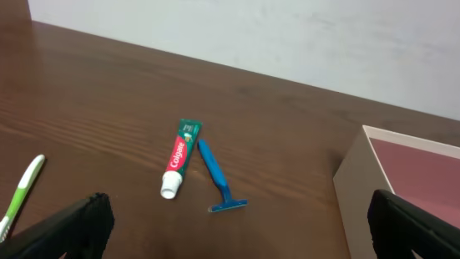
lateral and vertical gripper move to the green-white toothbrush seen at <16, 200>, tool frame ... 20.3 cm to the left; 11.4 cm down
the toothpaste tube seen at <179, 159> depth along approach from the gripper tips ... 18.6 cm
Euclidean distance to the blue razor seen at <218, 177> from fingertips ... 21.7 cm
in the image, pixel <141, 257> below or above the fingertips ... below
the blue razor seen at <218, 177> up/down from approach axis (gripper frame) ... 13.2 cm down
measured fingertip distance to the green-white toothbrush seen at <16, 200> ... 26.0 cm
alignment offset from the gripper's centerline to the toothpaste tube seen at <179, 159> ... 6.4 cm to the left; 11.8 cm down
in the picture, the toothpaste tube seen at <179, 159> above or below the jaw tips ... above
